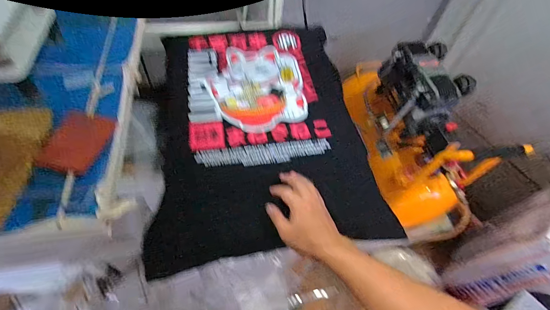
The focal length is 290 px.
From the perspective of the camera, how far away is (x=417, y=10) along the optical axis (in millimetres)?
1400

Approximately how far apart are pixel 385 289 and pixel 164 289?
1173mm

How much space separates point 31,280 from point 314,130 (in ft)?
4.224

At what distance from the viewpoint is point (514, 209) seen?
1299 millimetres

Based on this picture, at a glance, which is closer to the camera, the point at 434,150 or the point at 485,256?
the point at 434,150

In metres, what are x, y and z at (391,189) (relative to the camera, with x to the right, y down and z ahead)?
(0.440, 0.131, 1.103)

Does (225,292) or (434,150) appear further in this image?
(225,292)

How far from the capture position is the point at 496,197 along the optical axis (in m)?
1.394

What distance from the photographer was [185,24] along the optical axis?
3.525 feet

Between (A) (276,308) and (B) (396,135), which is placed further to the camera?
(A) (276,308)

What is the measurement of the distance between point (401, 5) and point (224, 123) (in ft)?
4.318

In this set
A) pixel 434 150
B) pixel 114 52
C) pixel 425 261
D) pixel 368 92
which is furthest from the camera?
pixel 425 261

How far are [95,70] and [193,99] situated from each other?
8.03 inches

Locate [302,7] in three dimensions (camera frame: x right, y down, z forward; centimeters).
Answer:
(8.5, -45.6, 90.4)

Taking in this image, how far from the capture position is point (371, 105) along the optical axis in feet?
3.936

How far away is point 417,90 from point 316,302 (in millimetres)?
958

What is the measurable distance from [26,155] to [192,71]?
406 millimetres

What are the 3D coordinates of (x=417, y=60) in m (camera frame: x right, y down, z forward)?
(0.473, -0.312, 0.969)

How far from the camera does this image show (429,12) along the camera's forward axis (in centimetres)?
134.1

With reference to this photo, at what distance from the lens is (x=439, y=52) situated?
1.035 m

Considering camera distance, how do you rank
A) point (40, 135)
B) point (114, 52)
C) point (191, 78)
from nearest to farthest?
point (40, 135)
point (114, 52)
point (191, 78)

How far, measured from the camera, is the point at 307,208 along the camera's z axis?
0.472 meters

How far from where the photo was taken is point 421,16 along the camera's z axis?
1.385m
